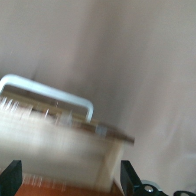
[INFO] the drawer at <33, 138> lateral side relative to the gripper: Left
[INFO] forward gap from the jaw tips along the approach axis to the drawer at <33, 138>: 0.168 m
